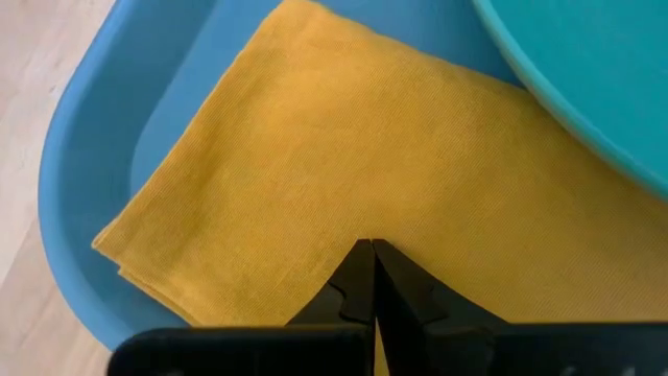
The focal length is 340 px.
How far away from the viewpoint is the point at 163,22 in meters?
0.132

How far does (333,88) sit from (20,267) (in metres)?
0.154

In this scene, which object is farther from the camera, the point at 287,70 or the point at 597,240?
the point at 287,70

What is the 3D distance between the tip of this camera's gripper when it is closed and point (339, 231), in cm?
1.2

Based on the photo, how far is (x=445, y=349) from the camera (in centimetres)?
5.0

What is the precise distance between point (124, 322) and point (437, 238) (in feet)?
0.358

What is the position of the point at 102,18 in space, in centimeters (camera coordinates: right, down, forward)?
(-10.5, -7.8, 15.0)

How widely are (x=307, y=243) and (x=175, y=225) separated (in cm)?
4.8

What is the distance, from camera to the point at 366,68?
0.117m

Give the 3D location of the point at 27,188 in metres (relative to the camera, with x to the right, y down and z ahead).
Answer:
(-0.137, -0.001, 0.148)

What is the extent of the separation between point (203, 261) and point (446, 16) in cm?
12.2

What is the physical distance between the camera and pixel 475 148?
108mm

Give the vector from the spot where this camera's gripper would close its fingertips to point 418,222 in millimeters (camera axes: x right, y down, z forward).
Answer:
(16, -9, -1)

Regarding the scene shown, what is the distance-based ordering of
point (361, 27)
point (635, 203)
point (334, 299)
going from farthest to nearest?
point (361, 27), point (635, 203), point (334, 299)

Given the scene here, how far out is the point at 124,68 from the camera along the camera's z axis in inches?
5.17

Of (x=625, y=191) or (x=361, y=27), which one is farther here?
(x=361, y=27)

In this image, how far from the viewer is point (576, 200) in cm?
10.1

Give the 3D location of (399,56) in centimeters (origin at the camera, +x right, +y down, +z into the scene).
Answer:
(2.1, -4.6, 11.6)

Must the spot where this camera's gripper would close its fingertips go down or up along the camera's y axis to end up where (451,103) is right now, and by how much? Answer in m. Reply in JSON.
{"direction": "up", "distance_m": 0.048}

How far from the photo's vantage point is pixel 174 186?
4.64 inches

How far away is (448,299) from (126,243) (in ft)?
0.349

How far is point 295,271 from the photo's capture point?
11.5 cm

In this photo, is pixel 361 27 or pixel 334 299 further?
pixel 361 27

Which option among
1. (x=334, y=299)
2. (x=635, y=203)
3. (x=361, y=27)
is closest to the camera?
(x=334, y=299)

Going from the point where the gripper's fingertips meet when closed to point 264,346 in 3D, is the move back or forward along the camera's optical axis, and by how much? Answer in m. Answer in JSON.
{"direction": "back", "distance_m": 0.074}

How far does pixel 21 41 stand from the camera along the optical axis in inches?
6.30

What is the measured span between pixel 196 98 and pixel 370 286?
0.107 metres
